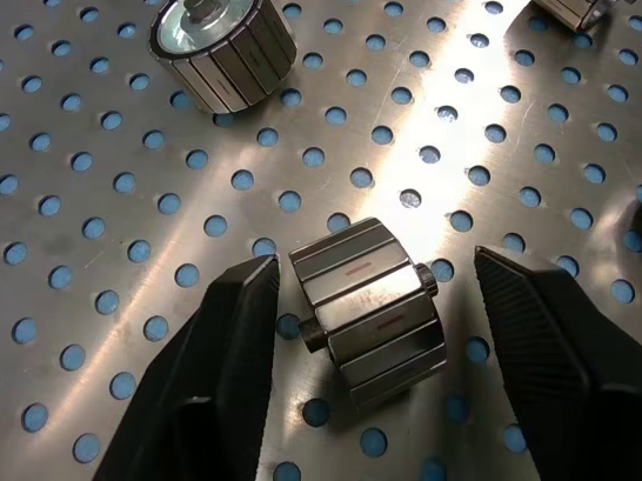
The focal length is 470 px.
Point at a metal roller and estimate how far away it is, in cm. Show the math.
Position in the image: (220, 34)
Endpoints: (178, 77), (275, 4)
Size in the image = √((275 − 178)² + (77 − 4)²) = 121 px
Physical size ≈ 3.4 cm
Depth = focal length × physical size / size in the image = 470 × 3.4 / 121 = 13.2 cm
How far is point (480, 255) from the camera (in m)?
0.105
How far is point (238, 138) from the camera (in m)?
0.140
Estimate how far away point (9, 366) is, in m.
0.117
